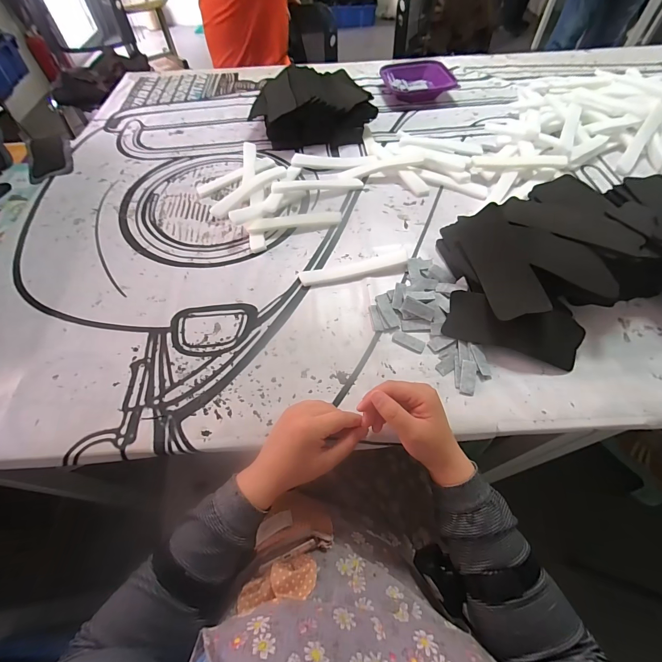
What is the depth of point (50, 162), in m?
0.755
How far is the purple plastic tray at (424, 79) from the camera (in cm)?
92.0
